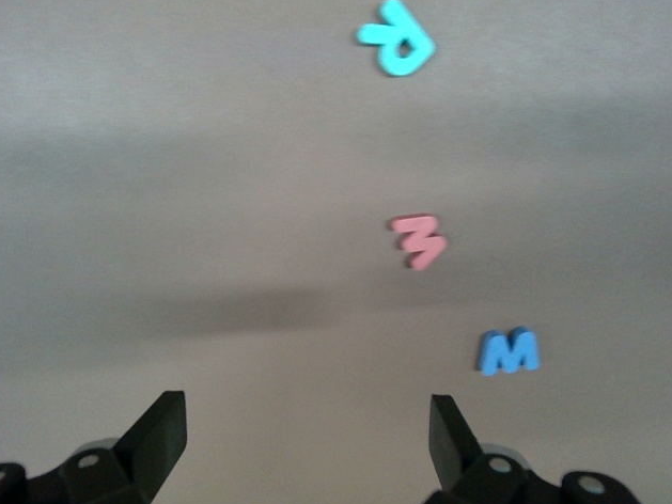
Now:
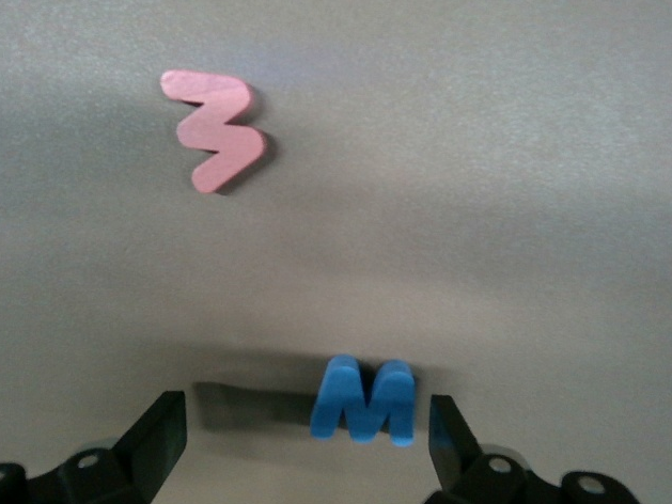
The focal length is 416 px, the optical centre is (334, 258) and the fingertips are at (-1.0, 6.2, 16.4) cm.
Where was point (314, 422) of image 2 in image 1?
[486, 368]
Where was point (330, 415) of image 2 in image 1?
[494, 363]
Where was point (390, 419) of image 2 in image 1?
[525, 358]
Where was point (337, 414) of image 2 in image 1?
[497, 361]
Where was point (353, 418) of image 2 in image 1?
[504, 362]
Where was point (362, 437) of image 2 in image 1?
[511, 370]
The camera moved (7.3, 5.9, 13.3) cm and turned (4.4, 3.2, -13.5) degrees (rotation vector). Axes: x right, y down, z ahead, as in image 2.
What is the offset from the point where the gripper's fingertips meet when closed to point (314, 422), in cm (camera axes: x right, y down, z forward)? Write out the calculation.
Same point in image 1: (486, 368)
Lens distortion: small
Without the rotation = (486, 368) rotated by (-4.4, -3.2, 13.5) degrees = (430, 431)
Shift in x = 430 - 314 = 116 px
Pixels from centre = 430 - 334 = 96 px
Depth = (focal length * move right - pixels from centre * move ahead) / shift = (416 * 7.3 - 96 * 13.3) / 116 = (3036.8 - 1276.8) / 116 = 1760 / 116 = 15.2 cm
Right of the camera = (x - centre x) * depth / focal length = (314 - 334) * 15.2 / 416 = -0.7 cm
Down from the camera = (y - centre y) * depth / focal length = (422 - 258) * 15.2 / 416 = 6.0 cm
Offset = (right, down, depth) - fingertips = (-0.7, 6.0, 15.2) - (-1.0, 6.2, 16.4) = (0.3, -0.2, -1.2) cm
Between the fingers? yes
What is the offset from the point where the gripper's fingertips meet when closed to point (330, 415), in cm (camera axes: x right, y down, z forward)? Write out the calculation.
Same point in image 1: (494, 363)
Lens distortion: small
Without the rotation = (494, 363) rotated by (-4.4, -3.2, 13.5) degrees = (439, 428)
Shift in x = 439 - 330 = 109 px
Pixels from centre = 439 - 334 = 105 px
Depth = (focal length * move right - pixels from centre * move ahead) / shift = (416 * 7.3 - 105 * 13.3) / 109 = (3036.8 - 1396.5) / 109 = 1640.3 / 109 = 15.0 cm
Right of the camera = (x - centre x) * depth / focal length = (330 - 334) * 15.0 / 416 = -0.1 cm
Down from the camera = (y - centre y) * depth / focal length = (415 - 258) * 15.0 / 416 = 5.7 cm
Offset = (right, down, depth) - fingertips = (-0.1, 5.7, 15.0) - (-1.0, 6.2, 16.4) = (0.9, -0.5, -1.4) cm
Between the fingers? yes
